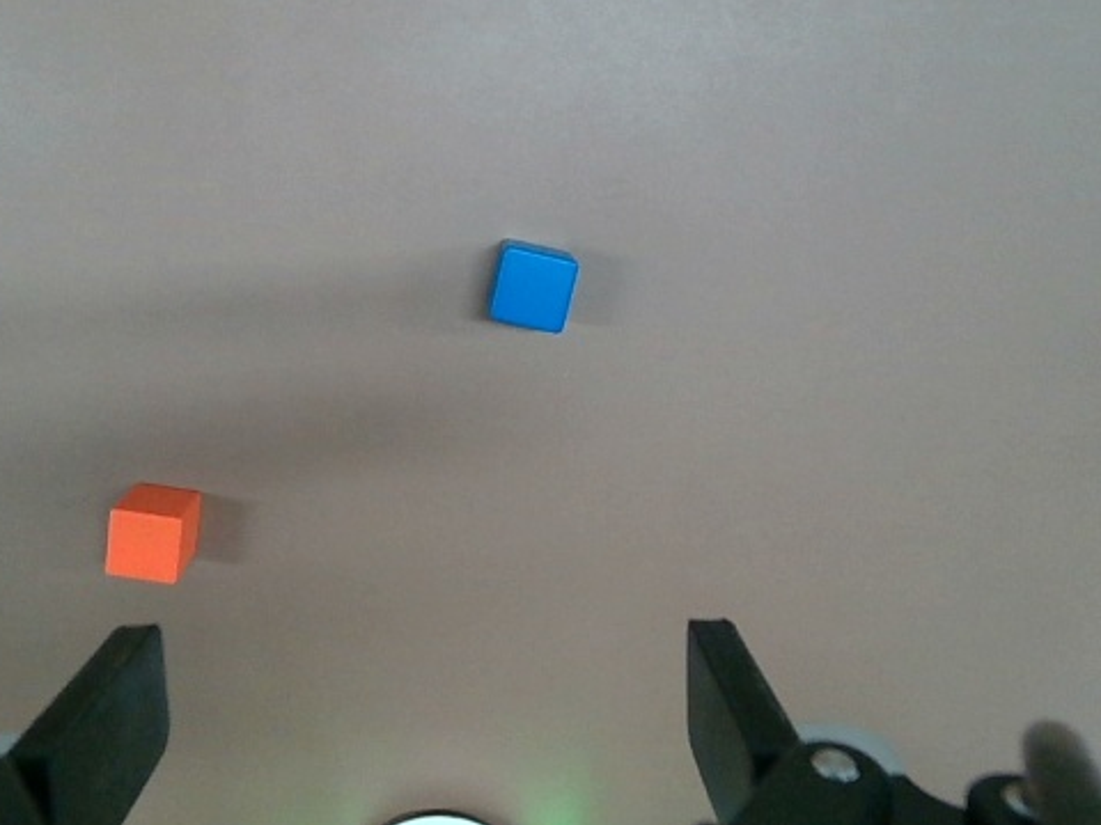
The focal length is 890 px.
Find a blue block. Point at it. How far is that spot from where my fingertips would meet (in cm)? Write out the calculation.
Where the fingertips would meet: at (426, 636), depth ≈ 16.4 cm
Blue block: at (533, 276), depth ≈ 57.9 cm
Ahead = object depth − fingertip depth = 57.9 − 16.4 = 41.5 cm
Right of the fingertips ≈ 4.2 cm
Down from the fingertips ≈ -8.4 cm
Distance = √(ahead² + right² + down²) = √(41.5² + 4.2² + (-8.4)²) = 42.5 cm
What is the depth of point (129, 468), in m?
0.650
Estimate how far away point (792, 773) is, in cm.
10.4
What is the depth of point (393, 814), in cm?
71.0
